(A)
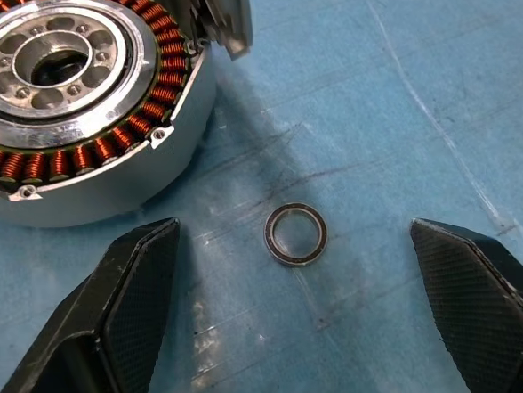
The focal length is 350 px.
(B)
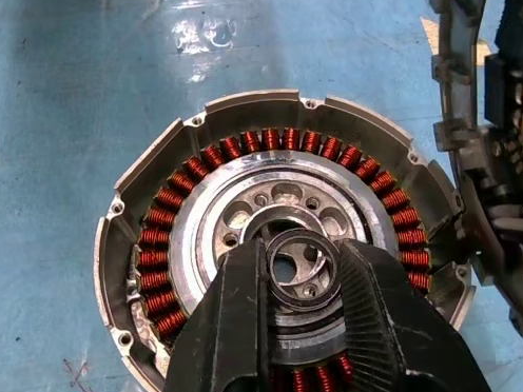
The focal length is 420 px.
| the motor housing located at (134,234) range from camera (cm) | 11.2 |
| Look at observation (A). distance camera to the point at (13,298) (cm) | 9.9 |
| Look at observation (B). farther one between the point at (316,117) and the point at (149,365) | point at (316,117) |
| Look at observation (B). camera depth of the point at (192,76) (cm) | 17.0 |
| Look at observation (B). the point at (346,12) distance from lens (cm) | 18.7 |
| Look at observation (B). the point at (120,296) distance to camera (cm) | 10.6 |
